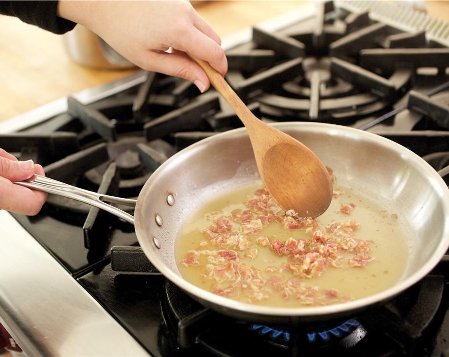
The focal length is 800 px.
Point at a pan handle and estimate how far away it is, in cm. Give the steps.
Location: (80, 195)
Endpoints: (14, 182), (133, 216)
Size in the image = √((133 − 14)² + (216 − 182)²) = 124 px
True size ≈ 10.2 cm
Depth = focal length × true size ÷ size in the image = 800 × 10.2 ÷ 124 = 65.8 cm
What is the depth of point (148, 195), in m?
0.665
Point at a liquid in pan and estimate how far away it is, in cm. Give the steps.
Location: (291, 250)
Endpoints: (177, 248), (408, 250)
Size in the image = √((408 − 177)² + (250 − 248)²) = 231 px
True size ≈ 19.8 cm
Depth = focal length × true size ÷ size in the image = 800 × 19.8 ÷ 231 = 68.6 cm
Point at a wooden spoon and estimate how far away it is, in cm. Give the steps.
Location: (280, 158)
Endpoints: (191, 55), (322, 212)
Size in the image = √((322 − 191)² + (212 − 55)²) = 204 px
True size ≈ 18.4 cm
Depth = focal length × true size ÷ size in the image = 800 × 18.4 ÷ 204 = 72.2 cm
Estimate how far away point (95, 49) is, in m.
0.994
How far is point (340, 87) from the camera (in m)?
0.914
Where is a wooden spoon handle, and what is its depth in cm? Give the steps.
Location: (227, 92)
Endpoints: (189, 54), (252, 122)
Size in the image = √((252 − 189)² + (122 − 54)²) = 93 px
True size ≈ 8.5 cm
Depth = focal length × true size ÷ size in the image = 800 × 8.5 ÷ 93 = 73.1 cm
